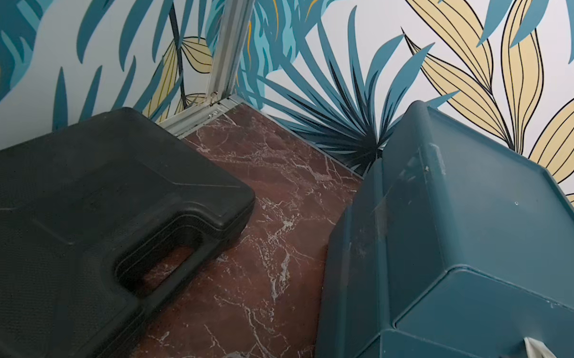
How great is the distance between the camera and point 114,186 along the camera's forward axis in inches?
12.94

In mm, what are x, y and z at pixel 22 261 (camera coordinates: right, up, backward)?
(-182, -55, -260)

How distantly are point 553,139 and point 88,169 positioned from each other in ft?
2.047

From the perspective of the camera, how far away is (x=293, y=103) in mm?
632

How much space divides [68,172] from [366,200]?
0.280 metres

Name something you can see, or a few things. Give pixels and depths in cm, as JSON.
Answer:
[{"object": "black case", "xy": [34, 230], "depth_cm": 27.8}]

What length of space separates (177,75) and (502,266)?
21.19 inches

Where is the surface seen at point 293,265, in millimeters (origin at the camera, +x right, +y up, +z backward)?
(12, -104, -408)

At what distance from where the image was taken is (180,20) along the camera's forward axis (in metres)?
0.505

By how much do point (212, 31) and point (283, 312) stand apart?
17.90 inches

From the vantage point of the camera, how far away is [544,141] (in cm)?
46.3

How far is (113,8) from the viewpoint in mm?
400

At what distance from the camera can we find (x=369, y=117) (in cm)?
57.5

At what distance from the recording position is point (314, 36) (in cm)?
55.9

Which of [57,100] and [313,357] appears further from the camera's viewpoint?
[57,100]

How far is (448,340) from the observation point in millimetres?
201

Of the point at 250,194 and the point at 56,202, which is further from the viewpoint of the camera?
the point at 250,194

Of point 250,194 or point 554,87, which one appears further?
point 554,87
